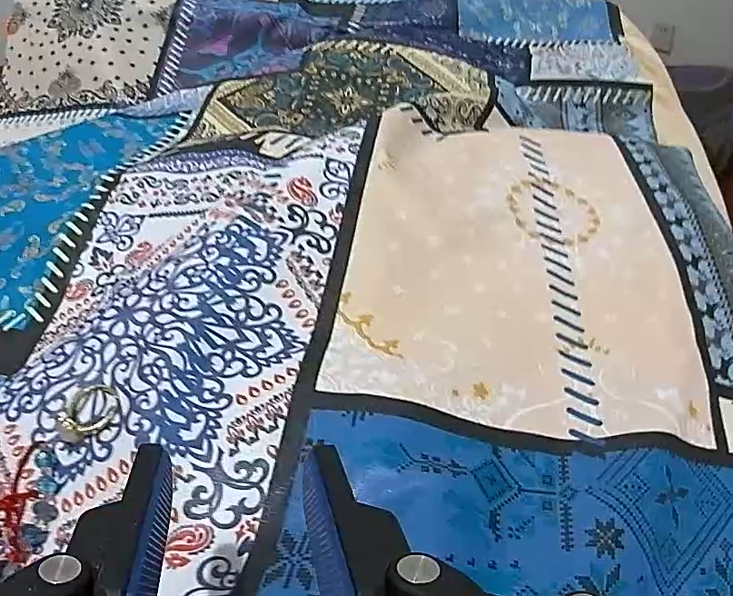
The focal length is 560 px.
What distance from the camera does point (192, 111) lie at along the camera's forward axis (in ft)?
1.433

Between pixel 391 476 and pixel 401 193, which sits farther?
pixel 401 193

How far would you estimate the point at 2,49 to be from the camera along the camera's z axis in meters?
1.349

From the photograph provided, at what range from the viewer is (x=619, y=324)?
22.9 centimetres

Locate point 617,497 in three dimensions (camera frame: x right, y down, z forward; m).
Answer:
(0.086, 0.062, 0.163)

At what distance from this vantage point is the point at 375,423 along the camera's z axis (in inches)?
7.06

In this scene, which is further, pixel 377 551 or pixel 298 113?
pixel 298 113

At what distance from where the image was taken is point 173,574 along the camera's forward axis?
0.461ft

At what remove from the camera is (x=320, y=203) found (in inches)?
10.08

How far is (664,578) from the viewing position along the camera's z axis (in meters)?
0.143

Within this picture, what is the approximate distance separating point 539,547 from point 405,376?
0.249 ft

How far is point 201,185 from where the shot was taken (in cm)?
31.5

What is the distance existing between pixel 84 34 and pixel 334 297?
52.0 centimetres

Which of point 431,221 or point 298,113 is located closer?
point 431,221

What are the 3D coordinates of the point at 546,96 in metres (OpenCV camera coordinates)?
(0.178, -0.187, 0.491)

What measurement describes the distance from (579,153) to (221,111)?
0.275 meters

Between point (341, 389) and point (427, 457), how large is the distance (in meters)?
0.038

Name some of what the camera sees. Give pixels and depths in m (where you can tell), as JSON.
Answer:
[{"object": "patchwork bedspread", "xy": [520, 271], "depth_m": 0.257}, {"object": "red bracelet", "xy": [16, 507]}]
